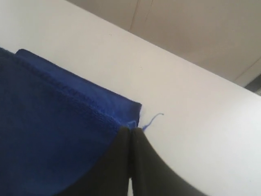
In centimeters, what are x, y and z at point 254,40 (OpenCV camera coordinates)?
(46.6, -17.9, 75.9)

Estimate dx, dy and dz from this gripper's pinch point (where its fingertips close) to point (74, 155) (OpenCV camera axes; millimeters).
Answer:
(-94, 80, 223)

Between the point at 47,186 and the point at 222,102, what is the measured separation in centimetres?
39.5

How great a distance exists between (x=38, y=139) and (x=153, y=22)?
0.680 meters

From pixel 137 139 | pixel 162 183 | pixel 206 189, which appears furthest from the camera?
pixel 206 189

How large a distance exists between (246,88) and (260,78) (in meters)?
0.083

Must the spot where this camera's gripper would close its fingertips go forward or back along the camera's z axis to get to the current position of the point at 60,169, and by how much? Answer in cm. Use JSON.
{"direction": "forward", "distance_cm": 20.9}

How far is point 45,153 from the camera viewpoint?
1.102 ft

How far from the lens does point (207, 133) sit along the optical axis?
42.0 cm

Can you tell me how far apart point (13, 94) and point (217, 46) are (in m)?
0.761

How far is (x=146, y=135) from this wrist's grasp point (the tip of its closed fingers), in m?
0.279

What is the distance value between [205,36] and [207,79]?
388mm

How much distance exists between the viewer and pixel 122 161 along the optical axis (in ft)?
0.262

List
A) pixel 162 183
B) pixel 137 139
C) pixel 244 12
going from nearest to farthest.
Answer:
1. pixel 162 183
2. pixel 137 139
3. pixel 244 12

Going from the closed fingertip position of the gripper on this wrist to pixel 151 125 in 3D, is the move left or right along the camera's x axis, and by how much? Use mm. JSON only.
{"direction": "right", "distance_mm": 43}

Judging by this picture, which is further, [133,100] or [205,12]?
[205,12]

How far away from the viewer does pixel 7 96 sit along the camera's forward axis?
374mm

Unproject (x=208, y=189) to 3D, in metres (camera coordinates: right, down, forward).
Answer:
(0.138, 0.178, 0.359)

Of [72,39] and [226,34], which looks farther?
[226,34]

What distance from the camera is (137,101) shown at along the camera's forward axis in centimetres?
42.9

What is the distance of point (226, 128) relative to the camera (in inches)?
17.11

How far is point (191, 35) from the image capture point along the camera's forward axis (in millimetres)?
840

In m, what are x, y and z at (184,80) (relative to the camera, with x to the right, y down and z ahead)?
(0.131, -0.020, 0.486)

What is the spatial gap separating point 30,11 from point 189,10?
540 millimetres

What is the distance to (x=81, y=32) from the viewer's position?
0.507 meters

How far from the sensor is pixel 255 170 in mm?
396
